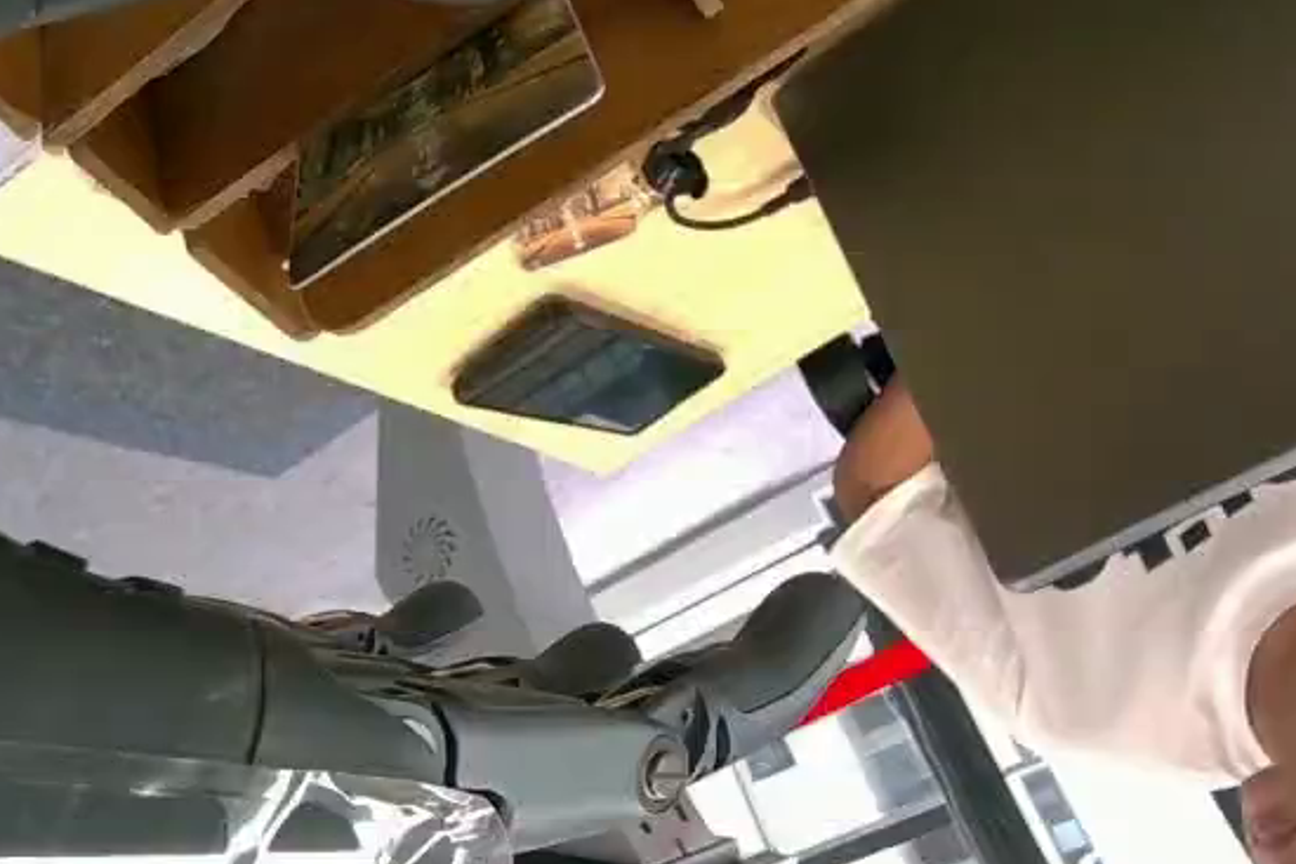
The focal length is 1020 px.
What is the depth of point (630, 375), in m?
0.552
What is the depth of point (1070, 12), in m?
0.309
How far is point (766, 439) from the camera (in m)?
3.060
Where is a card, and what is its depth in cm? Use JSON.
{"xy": [444, 123], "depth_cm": 15.4}
